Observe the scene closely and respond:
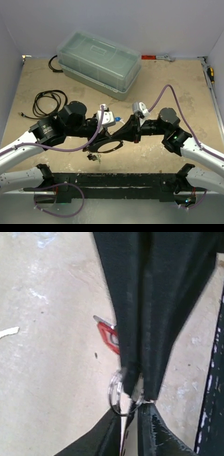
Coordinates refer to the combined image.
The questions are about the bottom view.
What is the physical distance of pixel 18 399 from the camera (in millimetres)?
374

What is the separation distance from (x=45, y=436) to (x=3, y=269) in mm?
219

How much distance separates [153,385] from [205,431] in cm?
25.9

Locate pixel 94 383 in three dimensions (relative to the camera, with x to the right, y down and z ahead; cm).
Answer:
(-2.0, 4.8, 37.6)

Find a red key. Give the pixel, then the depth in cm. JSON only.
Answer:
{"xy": [105, 335], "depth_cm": 39.1}

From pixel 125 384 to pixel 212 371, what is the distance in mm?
270

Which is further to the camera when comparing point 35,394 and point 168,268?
point 35,394

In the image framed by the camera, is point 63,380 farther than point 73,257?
No

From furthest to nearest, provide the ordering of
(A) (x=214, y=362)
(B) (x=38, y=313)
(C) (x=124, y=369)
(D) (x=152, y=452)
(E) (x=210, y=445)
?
(B) (x=38, y=313) → (A) (x=214, y=362) → (E) (x=210, y=445) → (C) (x=124, y=369) → (D) (x=152, y=452)

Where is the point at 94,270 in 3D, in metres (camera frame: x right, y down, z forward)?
(-0.021, -0.097, 0.414)

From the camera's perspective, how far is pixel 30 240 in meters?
0.43

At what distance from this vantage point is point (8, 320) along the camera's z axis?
1.310 feet

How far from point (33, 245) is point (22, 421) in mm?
228

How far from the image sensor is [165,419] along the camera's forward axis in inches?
14.26

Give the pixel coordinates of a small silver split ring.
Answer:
(116, 393)

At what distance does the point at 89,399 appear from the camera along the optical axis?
0.37 m

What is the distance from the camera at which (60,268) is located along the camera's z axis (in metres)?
0.41

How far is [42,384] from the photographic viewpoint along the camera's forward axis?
0.38m

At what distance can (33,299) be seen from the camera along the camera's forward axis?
1.330ft
